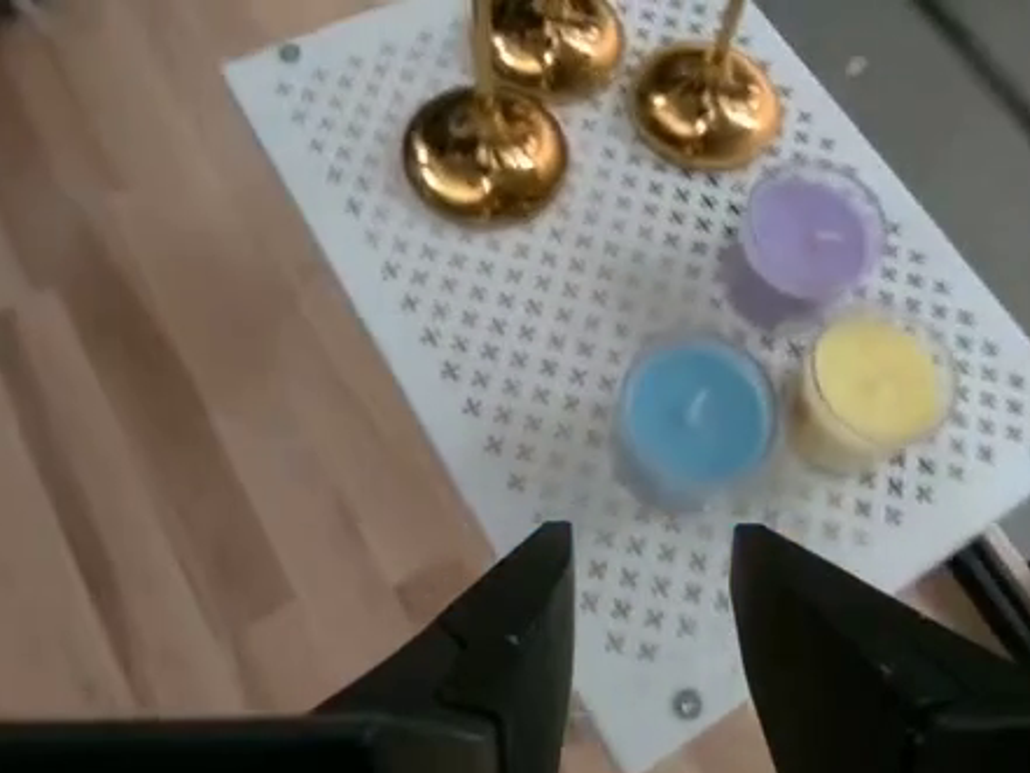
1. The yellow candle seen at (872,386) is the target. Which way does the blue candle seen at (697,412) have to move in the image to reach it, right or left?
Right
2. if the fingers only open to 73 mm, is the yellow candle seen at (872,386) too wide for them?
No
3. Say whether the purple candle jar seen at (804,255) appears up or down from the yellow candle seen at (872,386) in the image.
Up
